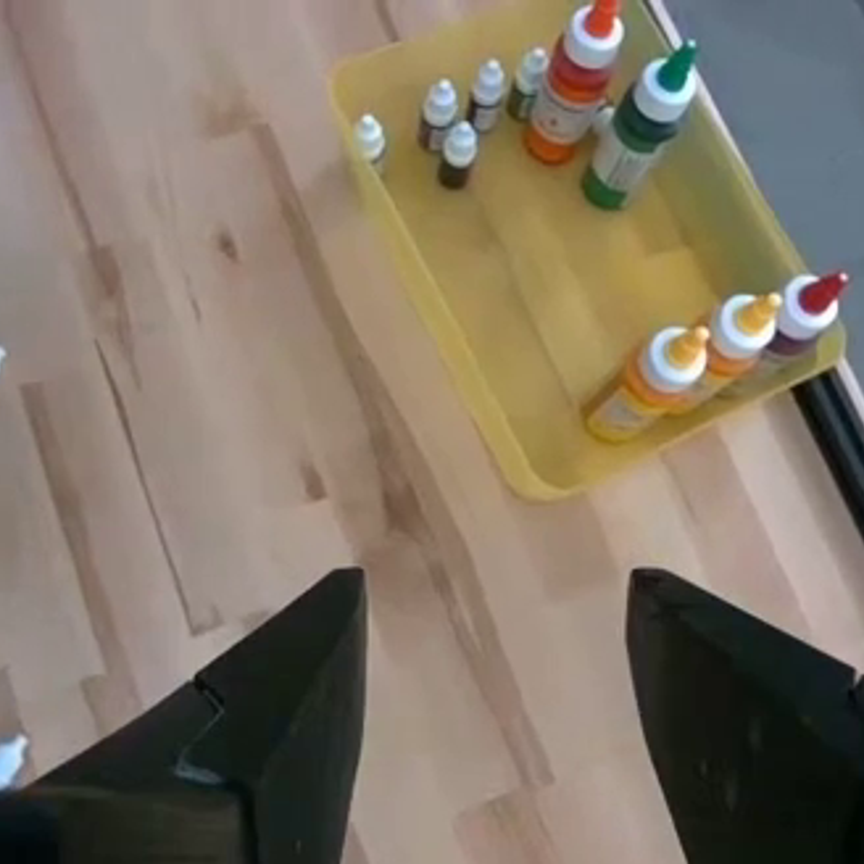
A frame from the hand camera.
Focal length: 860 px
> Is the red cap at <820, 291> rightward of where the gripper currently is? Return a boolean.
True
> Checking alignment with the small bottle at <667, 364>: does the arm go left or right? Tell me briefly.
Right, that's it.
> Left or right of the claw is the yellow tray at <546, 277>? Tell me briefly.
Right, no doubt.
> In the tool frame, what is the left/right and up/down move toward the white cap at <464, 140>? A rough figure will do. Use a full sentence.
It's 0.01m to the right and 0.06m up in the gripper's frame.
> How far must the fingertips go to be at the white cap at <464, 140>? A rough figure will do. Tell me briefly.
Distance is 0.41m.
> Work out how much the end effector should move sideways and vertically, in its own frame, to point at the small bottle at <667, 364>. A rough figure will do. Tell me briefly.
Move 0.10m to the right and 0.04m down.
